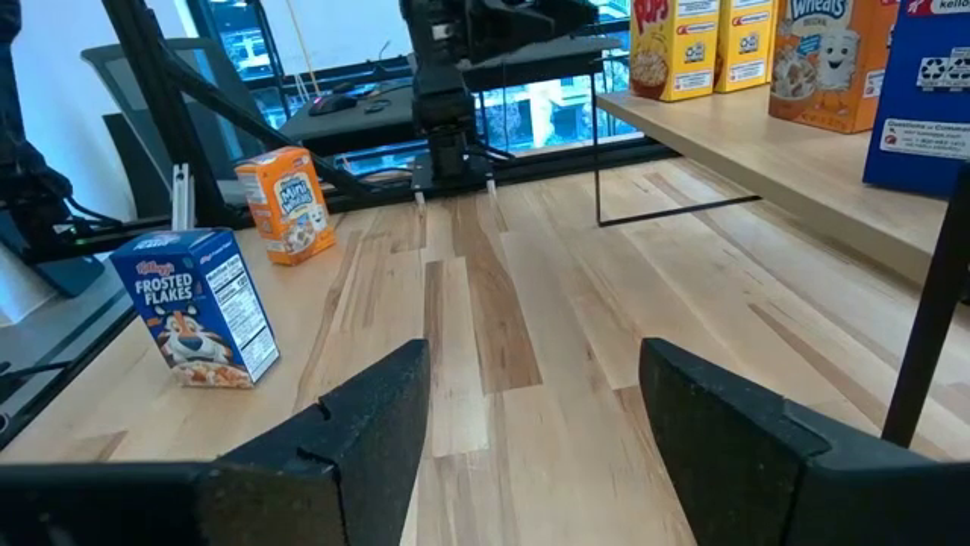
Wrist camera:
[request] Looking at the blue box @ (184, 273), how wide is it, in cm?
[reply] The span of the blue box @ (184, 273) from edge to edge is 8.4 cm.
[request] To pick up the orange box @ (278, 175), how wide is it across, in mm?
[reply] From the image, the width of the orange box @ (278, 175) is estimated at 83 mm.
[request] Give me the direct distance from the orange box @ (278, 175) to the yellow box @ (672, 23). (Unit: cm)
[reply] The straight-line distance between the orange box @ (278, 175) and the yellow box @ (672, 23) is 42.9 cm.
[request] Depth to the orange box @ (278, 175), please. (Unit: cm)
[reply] The orange box @ (278, 175) lies at roughly 55.4 cm from the camera.
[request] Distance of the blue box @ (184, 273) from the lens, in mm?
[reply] Measured from the camera, the blue box @ (184, 273) is 344 mm away.
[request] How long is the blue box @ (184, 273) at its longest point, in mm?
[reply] At its longest, the blue box @ (184, 273) measures roughly 129 mm.
